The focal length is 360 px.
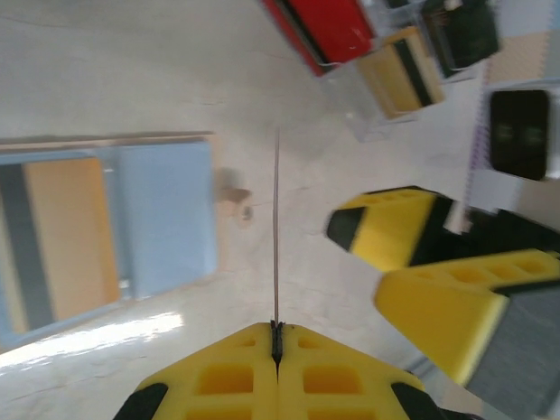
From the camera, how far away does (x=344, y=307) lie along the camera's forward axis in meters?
0.420

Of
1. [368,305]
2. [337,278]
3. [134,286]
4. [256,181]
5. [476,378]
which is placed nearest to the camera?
[476,378]

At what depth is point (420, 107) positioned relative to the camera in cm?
35.4

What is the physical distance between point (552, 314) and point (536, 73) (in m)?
0.746

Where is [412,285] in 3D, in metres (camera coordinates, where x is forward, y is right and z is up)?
(0.122, 0.045, -0.026)

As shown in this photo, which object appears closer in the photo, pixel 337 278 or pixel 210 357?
pixel 210 357

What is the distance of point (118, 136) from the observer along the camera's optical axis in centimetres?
20.7

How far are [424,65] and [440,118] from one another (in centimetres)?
25.3

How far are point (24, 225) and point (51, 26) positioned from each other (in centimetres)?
10.1

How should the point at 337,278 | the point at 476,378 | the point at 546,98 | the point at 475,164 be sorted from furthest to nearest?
the point at 475,164 → the point at 337,278 → the point at 546,98 → the point at 476,378

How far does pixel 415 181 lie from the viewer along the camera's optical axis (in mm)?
511

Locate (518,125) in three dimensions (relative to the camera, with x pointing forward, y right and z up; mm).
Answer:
(167, 113, 40)

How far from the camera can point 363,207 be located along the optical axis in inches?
7.73

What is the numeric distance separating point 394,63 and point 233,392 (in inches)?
12.54

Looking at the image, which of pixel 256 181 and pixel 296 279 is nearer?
pixel 256 181

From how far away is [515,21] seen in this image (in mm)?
694

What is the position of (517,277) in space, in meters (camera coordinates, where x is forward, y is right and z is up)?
(0.118, 0.079, -0.023)

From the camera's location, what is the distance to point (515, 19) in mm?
694

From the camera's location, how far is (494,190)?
0.709 metres

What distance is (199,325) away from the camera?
270 millimetres

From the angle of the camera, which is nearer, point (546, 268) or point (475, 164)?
point (546, 268)

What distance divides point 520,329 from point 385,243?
0.097 m

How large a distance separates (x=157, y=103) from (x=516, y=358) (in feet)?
0.720
